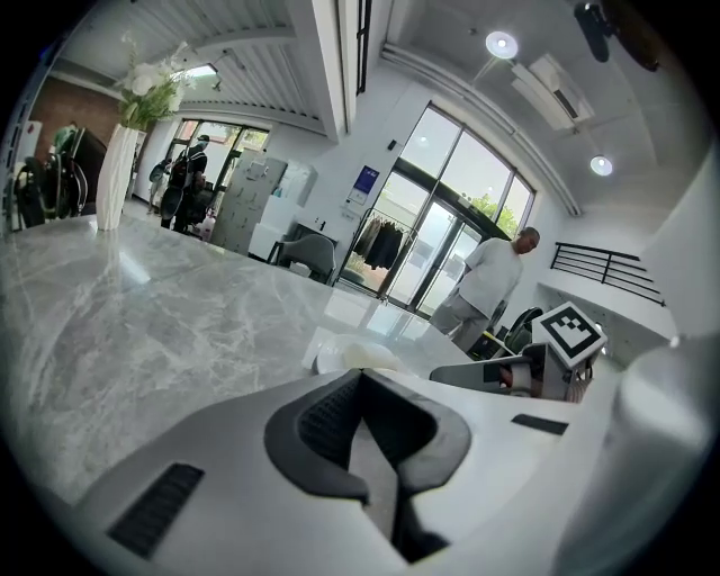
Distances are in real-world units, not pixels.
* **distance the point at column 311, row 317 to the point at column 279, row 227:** 8.7 ft.
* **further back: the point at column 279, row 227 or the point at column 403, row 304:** The point at column 403, row 304.
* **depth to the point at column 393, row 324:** 1.6 ft.
